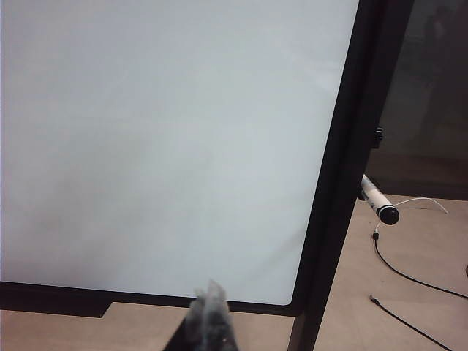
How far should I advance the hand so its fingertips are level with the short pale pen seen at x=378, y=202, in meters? 0.165
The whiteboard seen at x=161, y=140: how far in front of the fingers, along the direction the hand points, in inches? 8.4
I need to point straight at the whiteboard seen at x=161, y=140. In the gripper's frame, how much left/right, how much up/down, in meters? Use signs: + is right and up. [-0.066, -0.051]
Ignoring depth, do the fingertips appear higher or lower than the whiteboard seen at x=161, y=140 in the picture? lower
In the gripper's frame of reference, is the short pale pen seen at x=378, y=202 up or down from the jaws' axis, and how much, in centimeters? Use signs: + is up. -8.4
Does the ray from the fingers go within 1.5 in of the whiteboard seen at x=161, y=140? no
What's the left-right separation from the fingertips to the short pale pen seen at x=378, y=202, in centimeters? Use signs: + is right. 12.2
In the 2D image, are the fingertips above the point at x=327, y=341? yes
